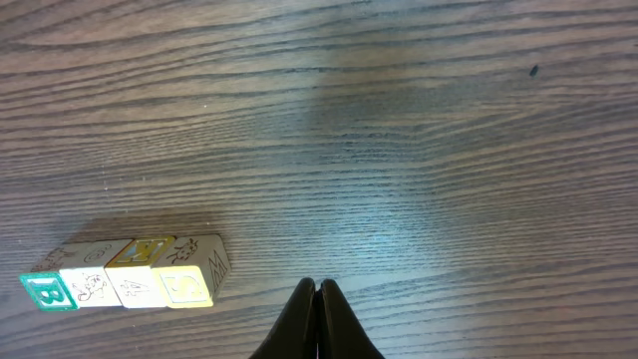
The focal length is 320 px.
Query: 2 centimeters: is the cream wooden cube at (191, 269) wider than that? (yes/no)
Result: Yes.
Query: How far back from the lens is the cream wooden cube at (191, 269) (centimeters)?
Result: Close to 17.5 centimeters.
